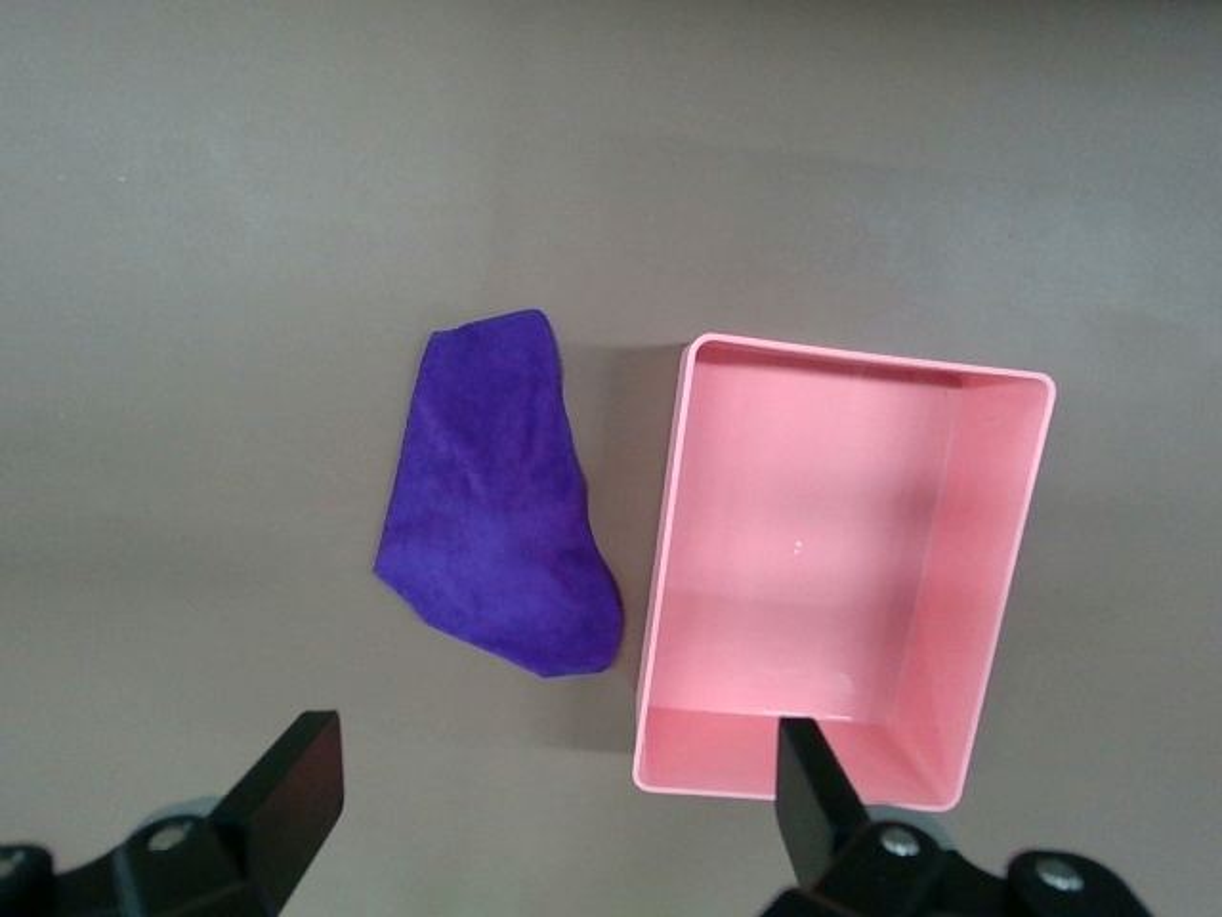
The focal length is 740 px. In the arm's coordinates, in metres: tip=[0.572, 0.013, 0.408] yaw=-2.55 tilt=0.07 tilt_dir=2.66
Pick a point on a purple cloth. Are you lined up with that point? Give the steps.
Purple cloth: pixel (499, 501)
Going straight down, the gripper lands at: (578, 446)
Error right in the picture ≈ -0.062 m
Error up in the picture ≈ -0.040 m
Picture right, in the arm's axes = (cos(yaw), sin(yaw)) = (cos(-2.55), sin(-2.55)) = (-0.830, -0.558)
Picture up, in the arm's axes = (-sin(yaw), cos(yaw)) = (0.558, -0.830)
Move = error right × picture right + error up × picture up = -0.062 × (-0.830, -0.558) + (-0.040) × (0.558, -0.830) = (0.029, 0.068) m
Goal = tip + move = (0.572, 0.013) + (0.029, 0.068) = (0.601, 0.081) m
Distance to move = √(0.029² + 0.068²) = 0.074 m
Lined up (within 0.02 m)? 0.074 ≥ 0.02, so no
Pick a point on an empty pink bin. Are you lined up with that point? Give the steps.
Empty pink bin: pixel (659, 575)
Going straight down, the gripper lands at: (578, 446)
Error right in the picture ≈ 0.054 m
Error up in the picture ≈ -0.077 m
Picture right, in the arm's axes = (cos(yaw), sin(yaw)) = (cos(-2.55), sin(-2.55)) = (-0.830, -0.558)
Picture up, in the arm's axes = (-sin(yaw), cos(yaw)) = (0.558, -0.830)
Move = error right × picture right + error up × picture up = 0.054 × (-0.830, -0.558) + (-0.077) × (0.558, -0.830) = (-0.088, 0.034) m
Goal = tip + move = (0.572, 0.013) + (-0.088, 0.034) = (0.484, 0.047) m
Distance to move = √((-0.088)² + 0.034²) = 0.094 m
Lined up (within 0.02 m)? 0.094 ≥ 0.02, so no
